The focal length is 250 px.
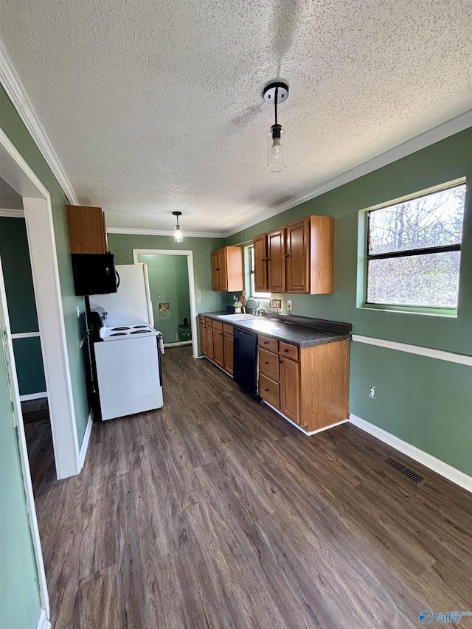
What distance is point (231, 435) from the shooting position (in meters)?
2.55

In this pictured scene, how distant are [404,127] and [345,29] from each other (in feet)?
3.38

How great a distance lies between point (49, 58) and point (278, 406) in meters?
3.03

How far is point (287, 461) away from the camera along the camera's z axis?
84.5 inches

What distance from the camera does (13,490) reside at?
96 centimetres

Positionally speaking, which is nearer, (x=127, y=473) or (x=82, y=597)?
(x=82, y=597)

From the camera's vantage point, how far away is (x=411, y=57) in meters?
1.17

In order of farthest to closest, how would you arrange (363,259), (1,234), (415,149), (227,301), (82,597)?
(227,301), (1,234), (363,259), (415,149), (82,597)

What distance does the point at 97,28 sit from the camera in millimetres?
992

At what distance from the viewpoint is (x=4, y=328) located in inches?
39.3

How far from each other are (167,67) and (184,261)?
509cm

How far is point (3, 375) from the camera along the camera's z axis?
962 mm

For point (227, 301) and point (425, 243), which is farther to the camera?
point (227, 301)

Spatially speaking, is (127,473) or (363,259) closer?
(127,473)

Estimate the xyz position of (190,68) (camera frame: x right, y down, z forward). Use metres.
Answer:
(-0.21, -1.16, 1.20)

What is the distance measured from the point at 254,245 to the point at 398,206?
6.08ft

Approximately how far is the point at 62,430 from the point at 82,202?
2587 mm

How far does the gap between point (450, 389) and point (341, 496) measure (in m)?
1.12

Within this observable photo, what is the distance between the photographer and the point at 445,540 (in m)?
1.45

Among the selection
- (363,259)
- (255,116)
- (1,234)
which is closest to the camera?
(255,116)

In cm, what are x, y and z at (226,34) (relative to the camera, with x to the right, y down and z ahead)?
(-4, -115, 104)

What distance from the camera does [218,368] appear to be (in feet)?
15.0

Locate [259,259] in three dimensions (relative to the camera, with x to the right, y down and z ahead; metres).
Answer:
(0.34, -0.77, 3.55)
